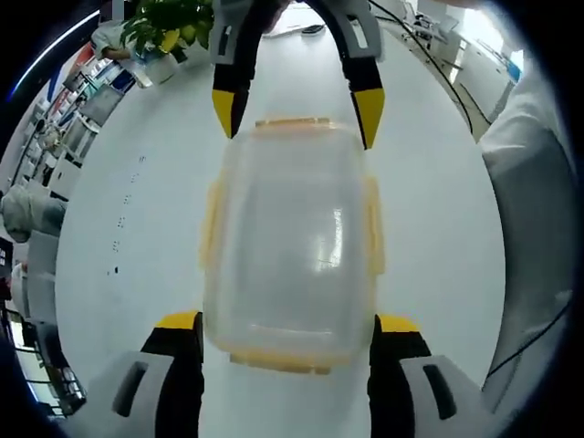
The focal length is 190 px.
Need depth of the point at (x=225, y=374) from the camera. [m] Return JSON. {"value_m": 0.158}
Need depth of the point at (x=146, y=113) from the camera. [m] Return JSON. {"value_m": 0.359}
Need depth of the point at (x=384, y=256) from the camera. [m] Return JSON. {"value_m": 0.171}
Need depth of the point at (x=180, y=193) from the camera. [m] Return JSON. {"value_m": 0.235}
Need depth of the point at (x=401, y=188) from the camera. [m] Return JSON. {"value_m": 0.188}
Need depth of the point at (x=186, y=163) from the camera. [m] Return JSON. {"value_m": 0.250}
